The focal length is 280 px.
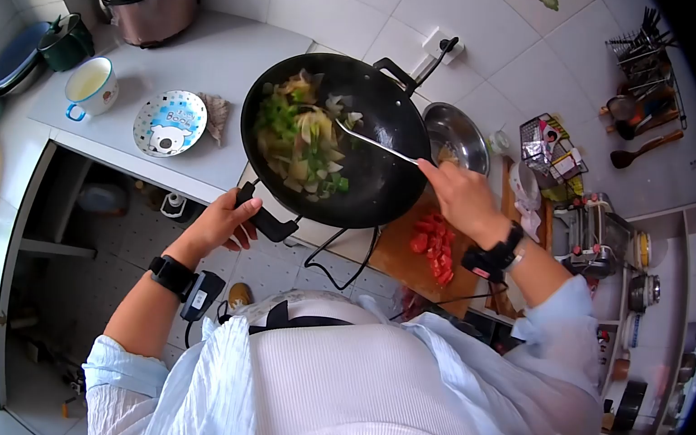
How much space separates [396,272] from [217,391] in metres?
0.54

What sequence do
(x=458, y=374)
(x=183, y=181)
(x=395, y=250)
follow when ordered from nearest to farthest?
(x=458, y=374) → (x=183, y=181) → (x=395, y=250)

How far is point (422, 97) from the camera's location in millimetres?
821

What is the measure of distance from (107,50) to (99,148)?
478mm

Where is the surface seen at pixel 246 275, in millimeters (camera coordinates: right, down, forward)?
(-470, 269, 1215)

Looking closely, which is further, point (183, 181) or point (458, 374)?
point (183, 181)

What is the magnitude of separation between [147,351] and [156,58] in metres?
0.80

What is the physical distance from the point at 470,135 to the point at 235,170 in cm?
68.6

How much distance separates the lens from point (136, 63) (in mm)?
568

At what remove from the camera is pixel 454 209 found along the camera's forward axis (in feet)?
1.10

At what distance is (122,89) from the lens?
540 millimetres

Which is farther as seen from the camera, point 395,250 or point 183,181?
point 395,250

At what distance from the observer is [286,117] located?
48.1 cm

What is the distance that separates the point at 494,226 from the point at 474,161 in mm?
554

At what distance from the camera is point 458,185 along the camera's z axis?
1.083 feet

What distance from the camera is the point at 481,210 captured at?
33.2cm

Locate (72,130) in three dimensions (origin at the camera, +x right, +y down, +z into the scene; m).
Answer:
(-0.711, -0.263, 0.437)

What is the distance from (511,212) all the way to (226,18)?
3.680 ft

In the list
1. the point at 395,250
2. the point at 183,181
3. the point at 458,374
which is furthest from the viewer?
the point at 395,250

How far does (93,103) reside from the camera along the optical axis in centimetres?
41.7

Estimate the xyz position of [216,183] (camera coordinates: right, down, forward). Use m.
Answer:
(-0.287, -0.080, 0.561)

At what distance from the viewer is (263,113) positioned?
46.4cm
